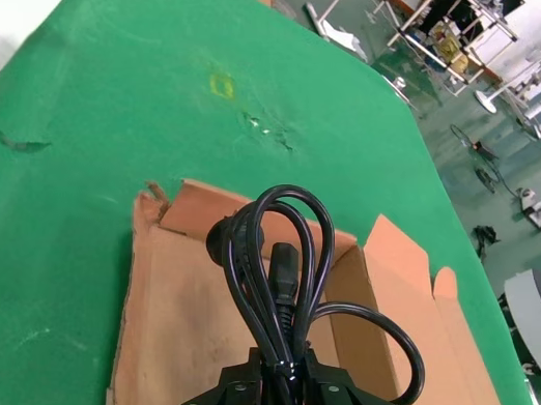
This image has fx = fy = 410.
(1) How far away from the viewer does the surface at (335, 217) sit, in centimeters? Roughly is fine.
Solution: That's 47 centimeters.
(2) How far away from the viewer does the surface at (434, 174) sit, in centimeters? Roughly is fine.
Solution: That's 72 centimeters.
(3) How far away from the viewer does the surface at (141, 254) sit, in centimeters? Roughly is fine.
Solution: That's 28 centimeters.
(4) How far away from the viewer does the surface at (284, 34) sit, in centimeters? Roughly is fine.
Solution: That's 69 centimeters.
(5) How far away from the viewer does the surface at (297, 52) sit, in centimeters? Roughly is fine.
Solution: That's 68 centimeters.
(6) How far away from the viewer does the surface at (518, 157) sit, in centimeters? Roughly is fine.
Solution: That's 438 centimeters.
